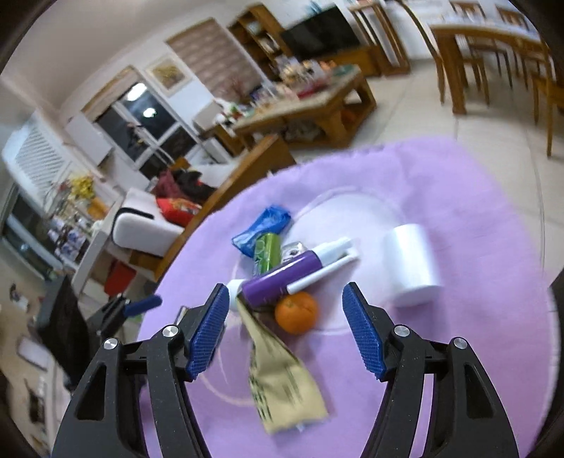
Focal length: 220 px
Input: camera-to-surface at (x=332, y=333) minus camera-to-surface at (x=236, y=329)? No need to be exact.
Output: -2 inches
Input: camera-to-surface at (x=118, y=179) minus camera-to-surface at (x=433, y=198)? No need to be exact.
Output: 90 inches
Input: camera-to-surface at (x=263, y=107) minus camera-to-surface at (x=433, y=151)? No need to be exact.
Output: 71 inches
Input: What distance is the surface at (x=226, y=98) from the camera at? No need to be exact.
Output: 124 inches
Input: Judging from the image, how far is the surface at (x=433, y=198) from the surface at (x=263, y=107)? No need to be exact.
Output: 90 inches
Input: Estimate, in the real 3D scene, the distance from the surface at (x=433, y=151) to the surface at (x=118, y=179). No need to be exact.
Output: 139 inches
